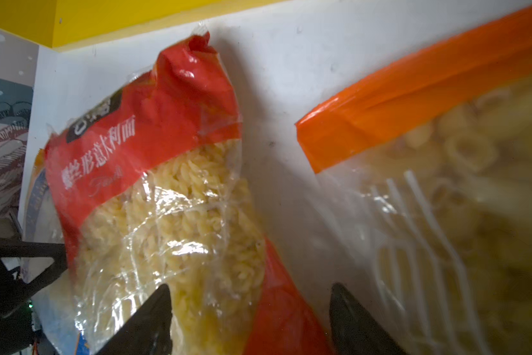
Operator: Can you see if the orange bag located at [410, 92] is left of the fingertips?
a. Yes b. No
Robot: b
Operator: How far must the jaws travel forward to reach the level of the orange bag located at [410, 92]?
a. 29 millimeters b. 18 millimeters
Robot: b
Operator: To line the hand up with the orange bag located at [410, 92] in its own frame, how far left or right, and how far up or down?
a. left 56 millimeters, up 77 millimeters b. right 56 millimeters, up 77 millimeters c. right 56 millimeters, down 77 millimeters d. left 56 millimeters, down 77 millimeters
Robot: b
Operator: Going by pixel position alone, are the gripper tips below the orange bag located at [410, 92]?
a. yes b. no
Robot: a
